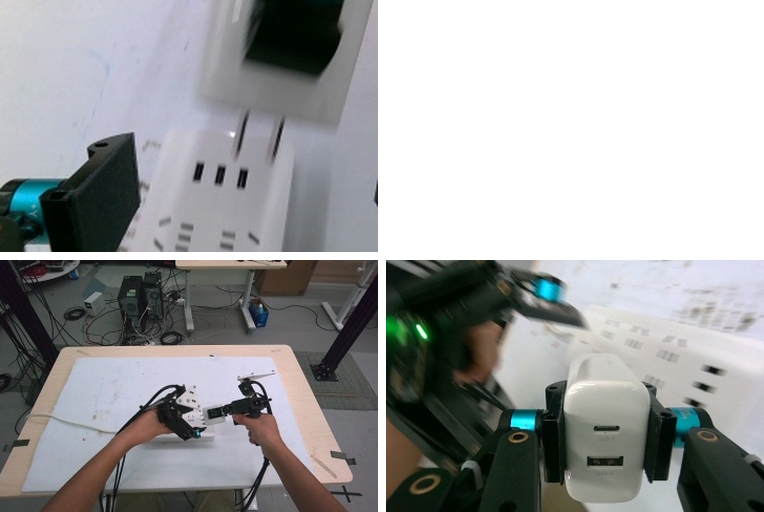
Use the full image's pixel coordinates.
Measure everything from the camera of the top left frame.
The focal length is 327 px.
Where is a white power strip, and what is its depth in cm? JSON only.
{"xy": [212, 245], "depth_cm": 18.4}
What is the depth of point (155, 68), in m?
0.279
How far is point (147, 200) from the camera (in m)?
0.201
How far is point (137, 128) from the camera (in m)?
0.257
